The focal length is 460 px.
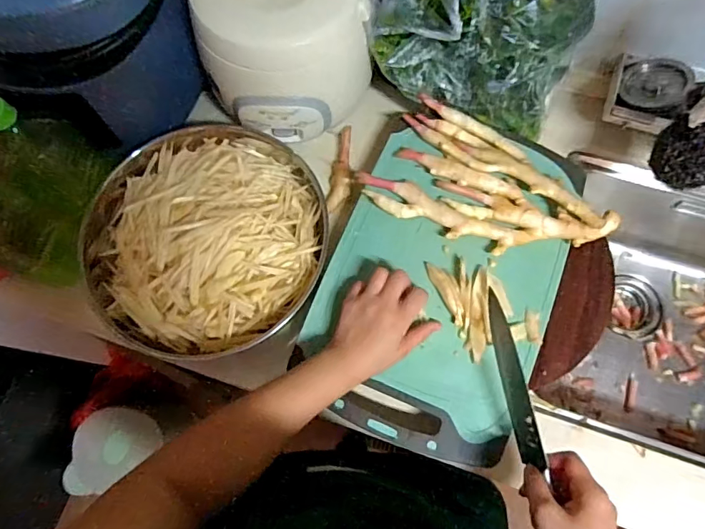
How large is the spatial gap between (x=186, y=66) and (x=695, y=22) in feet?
2.265

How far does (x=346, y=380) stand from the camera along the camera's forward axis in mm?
497

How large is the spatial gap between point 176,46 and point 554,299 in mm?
591

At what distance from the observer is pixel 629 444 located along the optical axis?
55.8 cm

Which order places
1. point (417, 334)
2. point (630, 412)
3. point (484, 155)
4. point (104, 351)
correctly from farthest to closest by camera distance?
point (104, 351)
point (630, 412)
point (484, 155)
point (417, 334)

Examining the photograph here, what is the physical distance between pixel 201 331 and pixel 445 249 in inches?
12.64

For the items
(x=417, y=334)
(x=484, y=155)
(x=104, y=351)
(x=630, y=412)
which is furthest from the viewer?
(x=104, y=351)

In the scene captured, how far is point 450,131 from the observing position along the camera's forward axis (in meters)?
0.617

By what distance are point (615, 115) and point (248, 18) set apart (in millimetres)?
502

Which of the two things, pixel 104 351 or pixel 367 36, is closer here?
pixel 367 36

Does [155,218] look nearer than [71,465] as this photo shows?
Yes

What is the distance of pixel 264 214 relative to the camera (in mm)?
581

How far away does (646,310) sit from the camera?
0.801 metres

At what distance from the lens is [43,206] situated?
570 mm

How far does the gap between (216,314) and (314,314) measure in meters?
0.119

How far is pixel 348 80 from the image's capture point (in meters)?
0.604

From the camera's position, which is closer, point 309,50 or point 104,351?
point 309,50

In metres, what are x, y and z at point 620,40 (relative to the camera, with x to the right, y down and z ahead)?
(0.374, -0.313, 0.643)

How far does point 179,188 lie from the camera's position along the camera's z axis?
23.34 inches

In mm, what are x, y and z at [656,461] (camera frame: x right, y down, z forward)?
(362, 235, 549)

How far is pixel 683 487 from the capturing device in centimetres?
53.7

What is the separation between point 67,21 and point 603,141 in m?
0.722

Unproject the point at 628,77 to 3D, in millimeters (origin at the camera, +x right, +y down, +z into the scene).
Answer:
(380, -258, 635)
